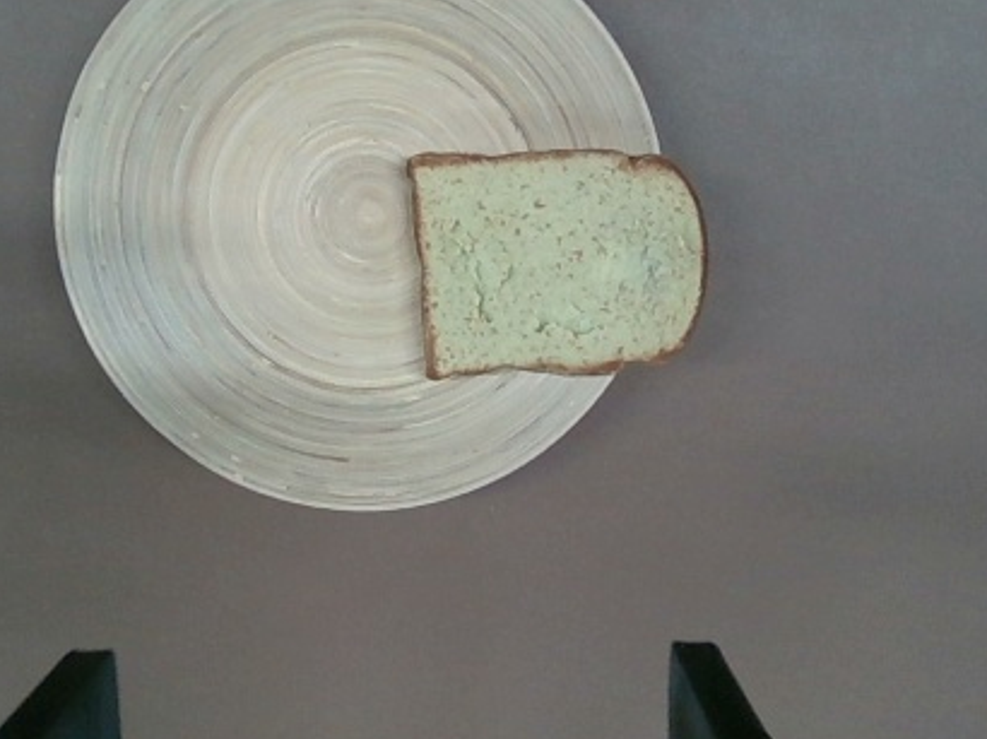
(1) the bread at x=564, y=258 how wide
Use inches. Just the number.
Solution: 5
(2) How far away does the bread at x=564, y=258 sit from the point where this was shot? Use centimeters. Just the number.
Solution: 46
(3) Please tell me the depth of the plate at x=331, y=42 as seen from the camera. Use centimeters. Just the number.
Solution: 46
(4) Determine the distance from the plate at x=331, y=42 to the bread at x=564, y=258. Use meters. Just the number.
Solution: 0.16
